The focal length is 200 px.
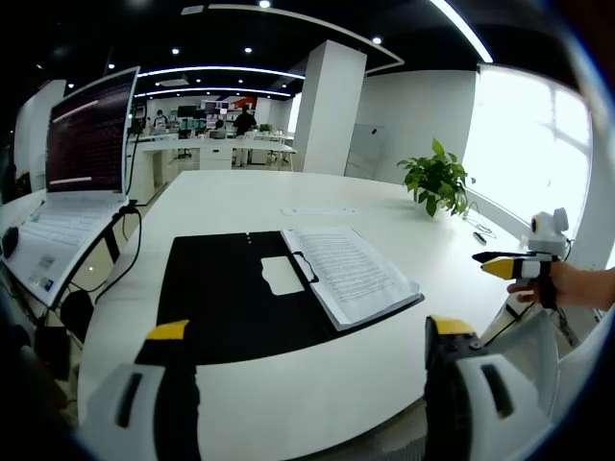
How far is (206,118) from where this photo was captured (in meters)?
3.96

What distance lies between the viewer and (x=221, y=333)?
9.41 inches

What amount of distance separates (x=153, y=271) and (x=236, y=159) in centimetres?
454.0

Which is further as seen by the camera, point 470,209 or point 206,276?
point 470,209

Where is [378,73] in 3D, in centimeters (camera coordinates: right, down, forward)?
(137.2, -315.7, 298.3)

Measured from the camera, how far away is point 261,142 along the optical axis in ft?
9.27

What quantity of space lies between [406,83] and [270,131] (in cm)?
370.3

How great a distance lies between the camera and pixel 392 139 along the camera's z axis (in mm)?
2864

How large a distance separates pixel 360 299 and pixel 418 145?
2926 mm

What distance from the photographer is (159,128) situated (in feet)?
12.68

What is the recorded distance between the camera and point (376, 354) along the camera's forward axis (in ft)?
0.81

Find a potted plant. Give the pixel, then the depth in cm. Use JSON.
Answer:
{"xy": [437, 177], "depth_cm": 79.9}

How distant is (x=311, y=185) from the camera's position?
965 mm

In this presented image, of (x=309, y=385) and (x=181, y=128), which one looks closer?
(x=309, y=385)

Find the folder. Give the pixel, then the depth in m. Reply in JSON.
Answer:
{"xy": [222, 289], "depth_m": 0.313}

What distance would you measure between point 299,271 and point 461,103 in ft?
9.83

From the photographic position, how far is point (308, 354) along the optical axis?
0.782 feet

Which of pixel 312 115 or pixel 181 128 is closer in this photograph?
pixel 312 115

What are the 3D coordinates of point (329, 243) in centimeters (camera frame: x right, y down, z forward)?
(4.7, 3.1, 48.9)
